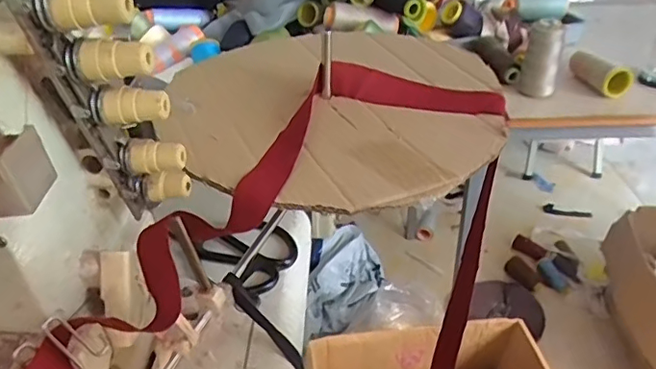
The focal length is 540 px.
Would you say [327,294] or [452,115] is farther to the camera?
[327,294]

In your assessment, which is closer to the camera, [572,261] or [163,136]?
[163,136]

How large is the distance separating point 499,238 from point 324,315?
24.59 inches

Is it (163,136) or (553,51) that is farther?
(553,51)

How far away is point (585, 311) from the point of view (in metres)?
1.370

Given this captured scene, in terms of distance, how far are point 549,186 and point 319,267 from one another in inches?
36.21

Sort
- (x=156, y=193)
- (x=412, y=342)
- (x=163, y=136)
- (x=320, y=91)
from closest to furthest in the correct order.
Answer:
(x=156, y=193), (x=163, y=136), (x=320, y=91), (x=412, y=342)

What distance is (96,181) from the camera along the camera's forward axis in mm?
364

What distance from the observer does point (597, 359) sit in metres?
1.281

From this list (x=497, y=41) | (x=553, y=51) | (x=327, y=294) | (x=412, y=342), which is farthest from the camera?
(x=327, y=294)

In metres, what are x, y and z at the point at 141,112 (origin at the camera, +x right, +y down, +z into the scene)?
(-0.110, -0.042, 0.320)

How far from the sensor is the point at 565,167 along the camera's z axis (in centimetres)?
184.8

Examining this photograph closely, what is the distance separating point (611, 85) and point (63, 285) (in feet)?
2.421

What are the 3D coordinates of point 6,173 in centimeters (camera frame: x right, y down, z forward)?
(-13.3, -0.5, 22.3)

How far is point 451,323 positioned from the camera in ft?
2.493

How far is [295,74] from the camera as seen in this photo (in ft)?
1.899

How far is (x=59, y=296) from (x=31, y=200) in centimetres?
13.2

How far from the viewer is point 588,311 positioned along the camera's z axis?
137.1cm

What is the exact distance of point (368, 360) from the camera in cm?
98.4

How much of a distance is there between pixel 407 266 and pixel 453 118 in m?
1.106

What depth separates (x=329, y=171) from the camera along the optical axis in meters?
0.442

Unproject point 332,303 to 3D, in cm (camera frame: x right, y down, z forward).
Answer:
(1.0, 28.2, 128.3)

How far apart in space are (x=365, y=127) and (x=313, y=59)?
0.470 ft
